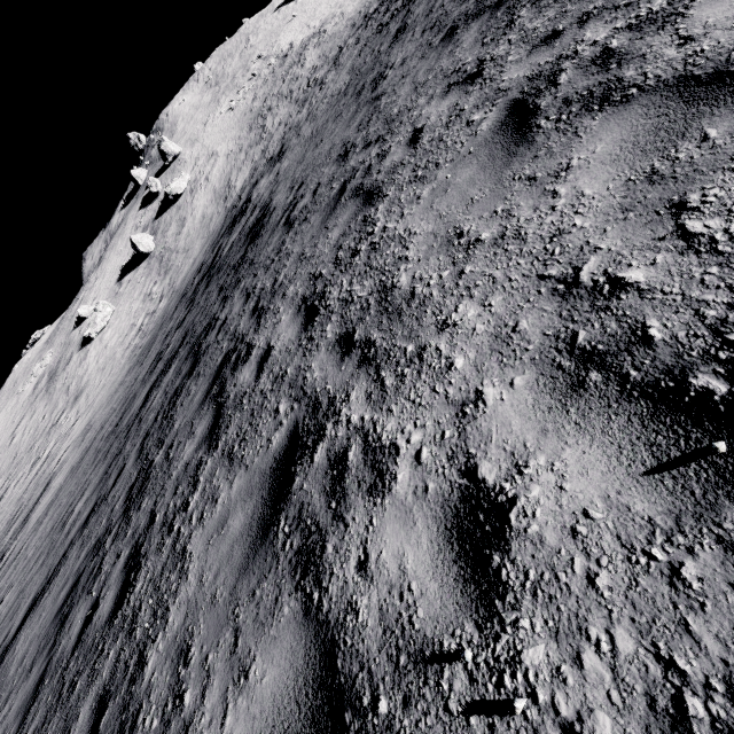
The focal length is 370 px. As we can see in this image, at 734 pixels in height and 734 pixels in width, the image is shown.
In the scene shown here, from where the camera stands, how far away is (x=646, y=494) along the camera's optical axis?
1417 millimetres

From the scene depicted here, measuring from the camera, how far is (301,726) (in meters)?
1.88

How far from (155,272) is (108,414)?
21.4m

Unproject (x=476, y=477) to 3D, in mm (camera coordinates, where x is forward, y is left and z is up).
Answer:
(1946, -581, -587)

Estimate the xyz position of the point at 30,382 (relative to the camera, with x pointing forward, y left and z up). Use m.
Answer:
(40.00, 36.69, -1.69)

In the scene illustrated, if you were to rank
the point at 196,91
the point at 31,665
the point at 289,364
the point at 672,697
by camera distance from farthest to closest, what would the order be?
1. the point at 196,91
2. the point at 31,665
3. the point at 289,364
4. the point at 672,697

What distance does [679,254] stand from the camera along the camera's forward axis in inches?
71.4

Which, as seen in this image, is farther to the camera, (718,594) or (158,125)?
(158,125)

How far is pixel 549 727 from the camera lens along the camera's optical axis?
4.15 feet

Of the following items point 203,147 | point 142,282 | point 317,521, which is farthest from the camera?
point 203,147

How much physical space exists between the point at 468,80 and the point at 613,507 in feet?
19.8

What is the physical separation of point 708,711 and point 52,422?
130 feet

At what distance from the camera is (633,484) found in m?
1.46

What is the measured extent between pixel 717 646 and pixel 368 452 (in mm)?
1858

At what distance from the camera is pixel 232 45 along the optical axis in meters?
61.3

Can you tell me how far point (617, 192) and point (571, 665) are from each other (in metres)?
2.51

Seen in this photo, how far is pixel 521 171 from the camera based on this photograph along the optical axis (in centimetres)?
313

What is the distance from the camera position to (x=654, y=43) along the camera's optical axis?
2.79m

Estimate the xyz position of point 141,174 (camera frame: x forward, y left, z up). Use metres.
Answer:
(60.22, 36.98, 31.52)

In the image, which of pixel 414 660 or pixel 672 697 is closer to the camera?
pixel 672 697

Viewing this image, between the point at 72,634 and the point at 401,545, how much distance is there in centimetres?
577

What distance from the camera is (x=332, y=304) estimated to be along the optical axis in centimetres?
450

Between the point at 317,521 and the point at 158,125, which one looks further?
the point at 158,125
